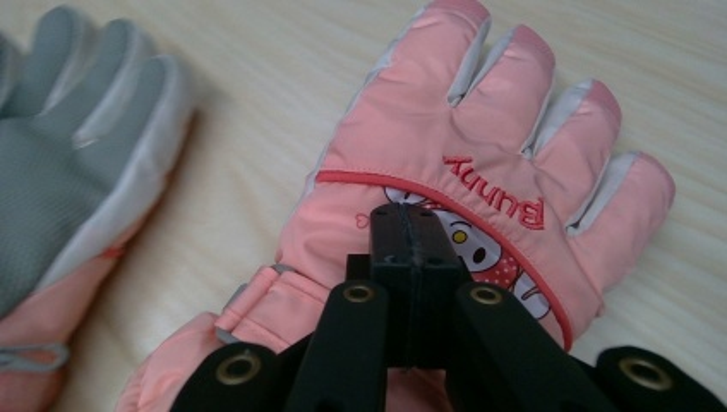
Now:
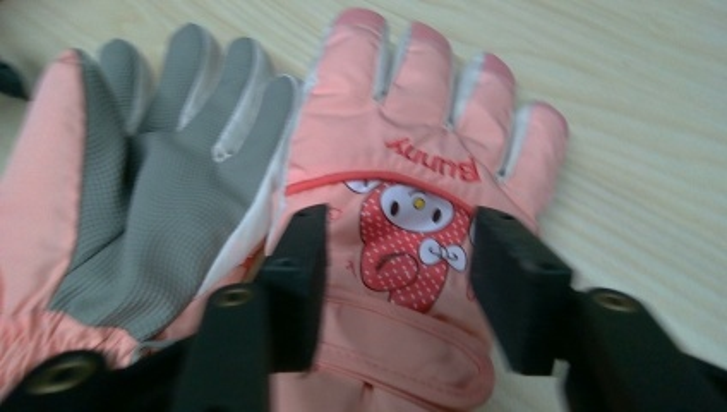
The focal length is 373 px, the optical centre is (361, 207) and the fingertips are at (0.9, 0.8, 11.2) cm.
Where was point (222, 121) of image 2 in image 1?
[90, 105]
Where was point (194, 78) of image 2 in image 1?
[64, 62]
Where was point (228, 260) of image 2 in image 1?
[82, 250]
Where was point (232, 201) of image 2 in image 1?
[90, 188]
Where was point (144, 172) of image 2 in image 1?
out of view
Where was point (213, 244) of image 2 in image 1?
[62, 232]
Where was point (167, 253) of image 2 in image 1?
[2, 239]
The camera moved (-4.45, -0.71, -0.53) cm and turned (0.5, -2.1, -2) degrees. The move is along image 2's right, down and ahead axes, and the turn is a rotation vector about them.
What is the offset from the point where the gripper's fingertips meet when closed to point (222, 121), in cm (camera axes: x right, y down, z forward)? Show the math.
Match in image 1: (90, 105)
Lens distortion: small
With the camera's turn undone = (90, 105) rotated by (-0.5, 2.1, 2) degrees = (114, 102)
Disparity in x = 114 - 222 = -108 px
Pixels from centre = 114 - 361 = -247 px
Depth = (focal length · move right - pixels from centre · move ahead) / disparity = (373 · (-4.45) - (-247) · (-0.53)) / (-108) = (-1659.85 - 130.91) / (-108) = -1790.76 / (-108) = 16.6 cm
Right of the camera = (x - centre x) · depth / focal length = (222 - 361) · 16.6 / 373 = -6.2 cm
Down from the camera = (y - centre y) · depth / focal length = (121 - 207) · 16.6 / 373 = -3.8 cm
From the fingertips = (right, down, depth) - fingertips = (-6.2, -3.8, 16.6) - (0.9, 0.8, 11.2) = (-7.1, -4.6, 5.4) cm
Would closing now pinch that exact spot? no
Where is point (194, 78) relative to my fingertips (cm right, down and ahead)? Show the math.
Match in image 1: (64, 62)
Lens distortion: small
With the camera's turn undone = (64, 62) rotated by (-0.5, 2.1, 2) degrees = (92, 60)
Disparity in x = 92 - 194 = -102 px
Pixels from centre = 92 - 361 = -269 px
Depth = (focal length · move right - pixels from centre · move ahead) / disparity = (373 · (-4.45) - (-269) · (-0.53)) / (-102) = (-1659.85 - 142.57) / (-102) = -1802.42 / (-102) = 17.7 cm
Right of the camera = (x - centre x) · depth / focal length = (194 - 361) · 17.7 / 373 = -7.9 cm
Down from the camera = (y - centre y) · depth / focal length = (78 - 207) · 17.7 / 373 = -6.1 cm
From the fingertips = (right, down, depth) - fingertips = (-7.9, -6.1, 17.7) - (0.9, 0.8, 11.2) = (-8.8, -6.9, 6.5) cm
Would closing now pinch that exact spot? no
